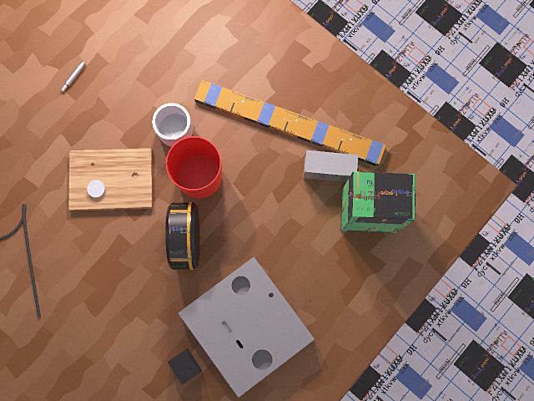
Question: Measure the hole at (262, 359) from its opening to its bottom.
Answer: 1.3 cm.

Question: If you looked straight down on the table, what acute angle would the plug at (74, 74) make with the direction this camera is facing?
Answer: 35 deg.

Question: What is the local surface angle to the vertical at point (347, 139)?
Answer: 90 deg.

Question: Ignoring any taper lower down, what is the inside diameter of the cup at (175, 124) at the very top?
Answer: 4.2 cm.

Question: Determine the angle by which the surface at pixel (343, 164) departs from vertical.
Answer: 90 deg.

